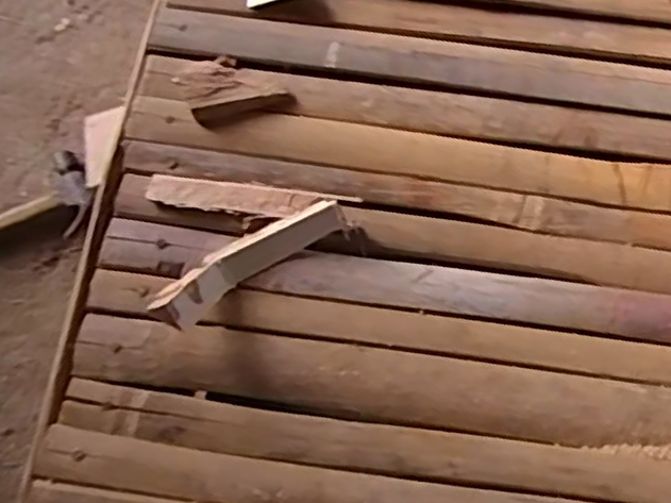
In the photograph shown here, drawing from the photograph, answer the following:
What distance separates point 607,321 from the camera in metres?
0.33

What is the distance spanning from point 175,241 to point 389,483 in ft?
0.48

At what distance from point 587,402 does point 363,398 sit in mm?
98

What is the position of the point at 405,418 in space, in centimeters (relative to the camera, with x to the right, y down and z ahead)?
(3.1, 7.3, 32.7)

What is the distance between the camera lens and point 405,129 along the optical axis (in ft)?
1.22

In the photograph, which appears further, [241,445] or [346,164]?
[346,164]

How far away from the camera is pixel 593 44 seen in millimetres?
376

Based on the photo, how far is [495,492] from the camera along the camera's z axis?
0.31 meters

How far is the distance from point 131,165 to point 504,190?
7.07 inches

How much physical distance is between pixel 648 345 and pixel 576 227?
0.207ft

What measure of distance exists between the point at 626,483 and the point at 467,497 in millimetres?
68

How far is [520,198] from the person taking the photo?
1.161ft

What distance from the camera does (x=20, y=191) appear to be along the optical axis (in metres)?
0.81

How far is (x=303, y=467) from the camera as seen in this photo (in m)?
0.32

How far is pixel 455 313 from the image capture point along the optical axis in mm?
340

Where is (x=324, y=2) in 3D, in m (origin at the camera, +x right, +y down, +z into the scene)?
(-0.005, -0.129, 0.394)

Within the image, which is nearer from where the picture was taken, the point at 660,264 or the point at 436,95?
the point at 660,264

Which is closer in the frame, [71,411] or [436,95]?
[71,411]

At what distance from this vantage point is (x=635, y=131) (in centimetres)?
35.9

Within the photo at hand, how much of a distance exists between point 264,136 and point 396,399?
143mm

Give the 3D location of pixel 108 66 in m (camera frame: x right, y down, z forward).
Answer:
(-0.246, -0.203, 0.860)
